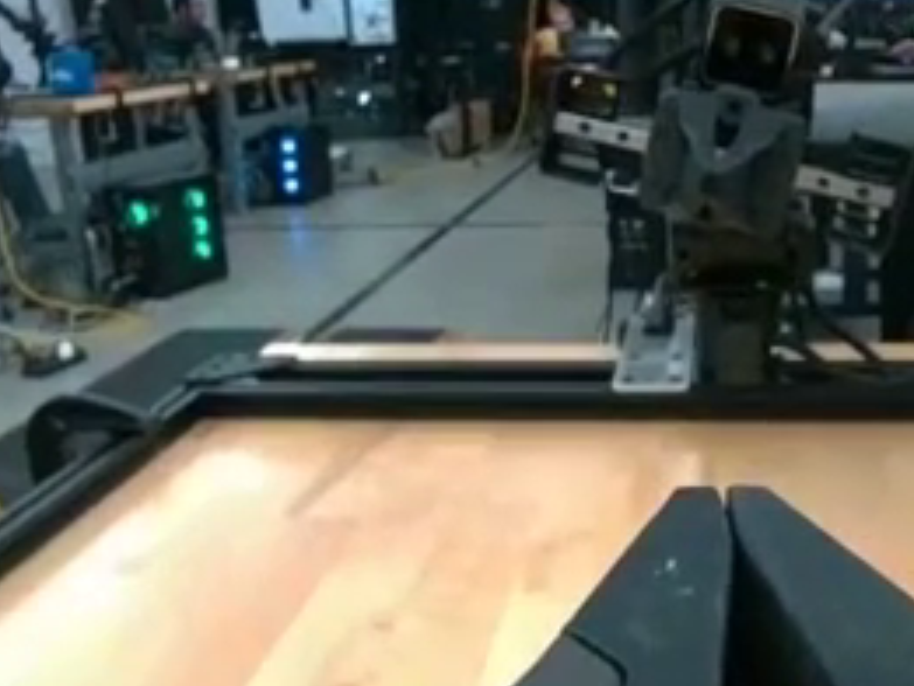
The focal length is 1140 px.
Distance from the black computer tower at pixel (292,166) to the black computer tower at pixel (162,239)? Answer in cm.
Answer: 145.4
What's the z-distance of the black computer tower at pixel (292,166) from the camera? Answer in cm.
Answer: 610.2
